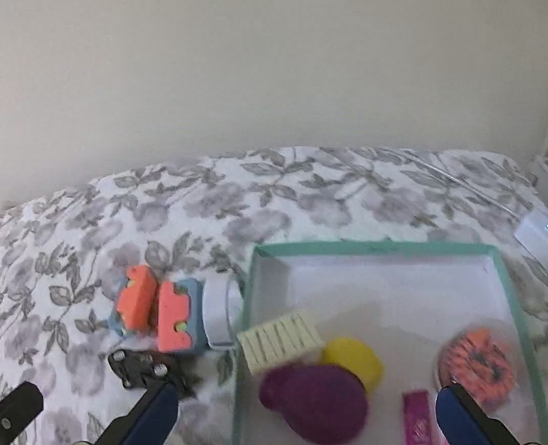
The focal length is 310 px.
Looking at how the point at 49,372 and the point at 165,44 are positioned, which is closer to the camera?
the point at 49,372

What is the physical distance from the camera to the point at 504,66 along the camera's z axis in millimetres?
336

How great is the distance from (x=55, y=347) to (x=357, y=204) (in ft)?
1.220

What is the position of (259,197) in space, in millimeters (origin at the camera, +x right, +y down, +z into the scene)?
(-17, -30, 369)

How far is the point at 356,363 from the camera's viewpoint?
17.3 cm

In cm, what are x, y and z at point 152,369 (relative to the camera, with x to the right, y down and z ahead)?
(-9.4, 10.4, 20.1)

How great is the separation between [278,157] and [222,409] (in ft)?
1.066

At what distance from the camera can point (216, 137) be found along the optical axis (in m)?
0.460

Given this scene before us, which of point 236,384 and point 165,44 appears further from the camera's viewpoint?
point 165,44

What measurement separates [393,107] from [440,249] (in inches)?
9.86

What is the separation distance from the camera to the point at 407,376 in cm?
19.9

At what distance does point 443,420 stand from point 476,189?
362 mm

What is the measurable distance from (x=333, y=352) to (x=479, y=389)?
0.111 metres

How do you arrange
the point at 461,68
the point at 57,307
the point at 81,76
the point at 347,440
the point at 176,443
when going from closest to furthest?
the point at 347,440 < the point at 176,443 < the point at 57,307 < the point at 461,68 < the point at 81,76

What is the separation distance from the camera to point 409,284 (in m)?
0.257

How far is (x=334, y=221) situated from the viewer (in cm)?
32.8

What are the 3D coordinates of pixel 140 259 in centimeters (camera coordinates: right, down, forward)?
(-14.9, 3.5, 32.6)

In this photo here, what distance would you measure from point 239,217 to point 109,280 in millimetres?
163

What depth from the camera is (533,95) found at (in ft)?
1.152

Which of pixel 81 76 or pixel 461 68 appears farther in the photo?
pixel 81 76

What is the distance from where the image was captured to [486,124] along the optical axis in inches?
15.94

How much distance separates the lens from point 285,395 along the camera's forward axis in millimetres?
163

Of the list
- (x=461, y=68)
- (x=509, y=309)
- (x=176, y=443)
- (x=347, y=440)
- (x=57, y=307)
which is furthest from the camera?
(x=461, y=68)
